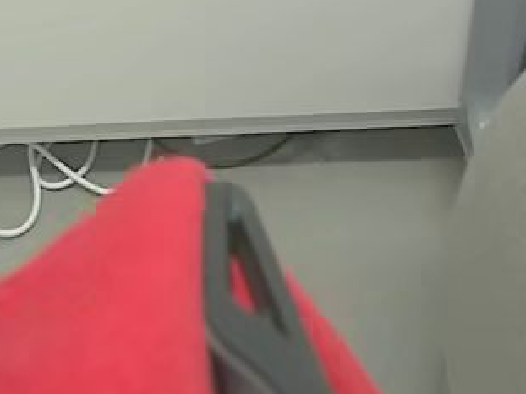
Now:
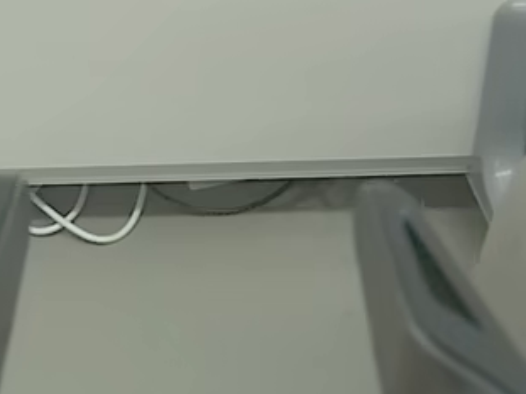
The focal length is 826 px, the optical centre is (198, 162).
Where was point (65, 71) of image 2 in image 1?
[73, 35]
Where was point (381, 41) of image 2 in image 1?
[372, 1]
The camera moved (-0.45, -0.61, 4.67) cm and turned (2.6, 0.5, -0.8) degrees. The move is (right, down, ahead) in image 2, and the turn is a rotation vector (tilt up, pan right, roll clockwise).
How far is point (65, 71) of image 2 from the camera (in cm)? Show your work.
Match in image 1: (73, 35)
Lens distortion: small
Corrected for the turn = (73, 35) rotated by (-2.6, -0.5, 0.8) degrees = (68, 71)
Shift in x = 68 - 65 = 3 px, too small to triangulate
Depth by eye ~ 73.6 cm
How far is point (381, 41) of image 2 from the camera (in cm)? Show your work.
Match in image 1: (372, 1)
Lens distortion: small
Corrected for the turn = (372, 1) rotated by (-2.6, -0.5, 0.8) degrees = (365, 42)
Shift in x = 365 - 381 = -16 px
Pixels from centre = 365 - 198 = 167 px
Depth = (focal length * move right - pixels from centre * move ahead) / shift = (826 * (-0.45) - 167 * 4.67) / (-16) = (-371.7 - 779.89) / (-16) = -1151.59 / (-16) = 72.0 cm
